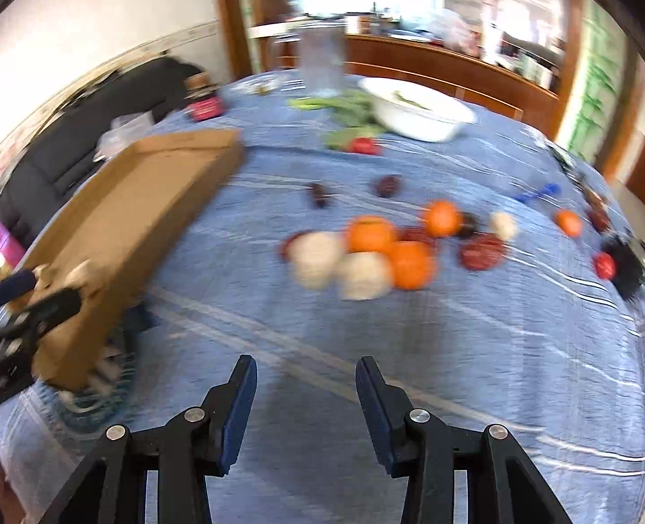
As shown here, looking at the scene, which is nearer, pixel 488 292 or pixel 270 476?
pixel 270 476

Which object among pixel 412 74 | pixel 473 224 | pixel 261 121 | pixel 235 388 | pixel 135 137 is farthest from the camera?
pixel 412 74

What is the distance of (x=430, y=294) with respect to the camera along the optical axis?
7.23 inches

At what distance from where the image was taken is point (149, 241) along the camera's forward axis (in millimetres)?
187

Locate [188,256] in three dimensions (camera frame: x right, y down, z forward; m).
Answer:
(-0.112, -0.006, 0.212)

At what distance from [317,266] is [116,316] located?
16.3 centimetres

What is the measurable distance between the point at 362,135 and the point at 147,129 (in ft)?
2.51

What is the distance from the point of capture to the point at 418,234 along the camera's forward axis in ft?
0.65

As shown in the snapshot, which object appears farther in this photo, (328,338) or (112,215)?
(112,215)

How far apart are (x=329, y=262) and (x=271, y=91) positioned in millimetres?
464

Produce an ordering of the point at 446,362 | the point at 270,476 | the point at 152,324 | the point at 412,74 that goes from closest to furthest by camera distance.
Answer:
the point at 270,476, the point at 446,362, the point at 152,324, the point at 412,74

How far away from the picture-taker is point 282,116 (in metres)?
0.37

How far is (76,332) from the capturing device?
0.420 ft

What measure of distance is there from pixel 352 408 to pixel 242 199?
8.11 inches

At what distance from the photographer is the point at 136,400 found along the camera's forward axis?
0.14 meters

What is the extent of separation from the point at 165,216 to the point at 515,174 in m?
0.40

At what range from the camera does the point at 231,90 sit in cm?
49.1

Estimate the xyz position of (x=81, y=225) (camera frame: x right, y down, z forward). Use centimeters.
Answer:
(-31.7, -6.0, 25.8)

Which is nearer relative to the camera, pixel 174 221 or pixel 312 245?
pixel 312 245

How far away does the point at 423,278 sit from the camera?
0.17 meters

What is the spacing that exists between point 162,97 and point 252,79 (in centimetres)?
75.6

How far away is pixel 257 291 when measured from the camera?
0.618 feet

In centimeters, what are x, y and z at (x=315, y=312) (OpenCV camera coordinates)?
(-0.4, 3.3, 17.7)
